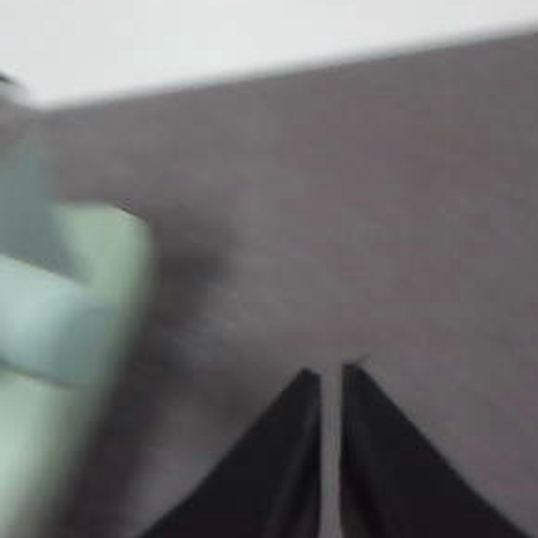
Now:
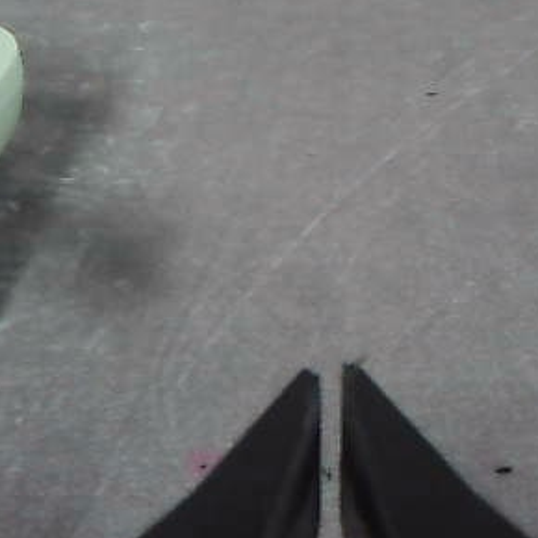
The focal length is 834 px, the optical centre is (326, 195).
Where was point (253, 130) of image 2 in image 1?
[353, 264]
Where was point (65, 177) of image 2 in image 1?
[193, 336]
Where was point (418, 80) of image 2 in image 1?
[503, 191]
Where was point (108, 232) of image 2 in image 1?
[233, 382]
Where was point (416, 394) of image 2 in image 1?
[524, 515]
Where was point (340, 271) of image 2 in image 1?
[443, 397]
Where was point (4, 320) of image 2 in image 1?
[151, 482]
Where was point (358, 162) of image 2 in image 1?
[452, 283]
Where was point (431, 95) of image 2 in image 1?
[516, 205]
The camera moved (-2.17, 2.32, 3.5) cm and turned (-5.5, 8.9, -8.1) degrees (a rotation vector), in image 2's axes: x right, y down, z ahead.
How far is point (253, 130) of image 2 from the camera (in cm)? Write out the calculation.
Match in image 1: (353, 264)
Lens distortion: small
Without the rotation = (353, 264) rotated by (5.5, -8.9, 8.1) degrees = (219, 178)
Shift in y = 178 - 130 = 48 px
Pixels from centre = 178 - 195 = -17 px
Depth = (focal length * move down - pixels from centre * move ahead) / shift = (834 * 2.32 - (-17) * 3.5) / 48 = (1934.88 - (-59.5)) / 48 = 1994.38 / 48 = 41.5 cm
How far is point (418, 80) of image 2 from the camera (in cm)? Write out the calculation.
Match in image 1: (503, 191)
Lens distortion: small
Without the rotation = (503, 191) rotated by (5.5, -8.9, 8.1) degrees = (376, 127)
Shift in y = 127 - 80 = 47 px
Pixels from centre = 127 - 195 = -68 px
Depth = (focal length * move down - pixels from centre * move ahead) / shift = (834 * 2.32 - (-68) * 3.5) / 47 = (1934.88 - (-238)) / 47 = 2172.88 / 47 = 46.2 cm
